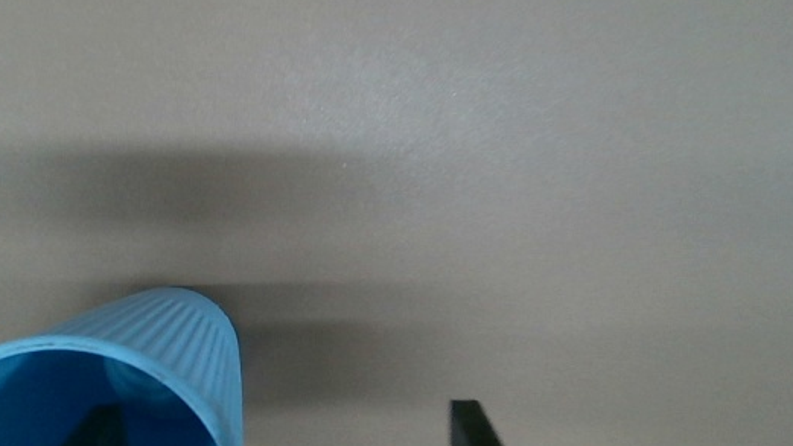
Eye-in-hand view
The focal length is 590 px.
Measured from the fingertips, the cup is 4.5 cm away.
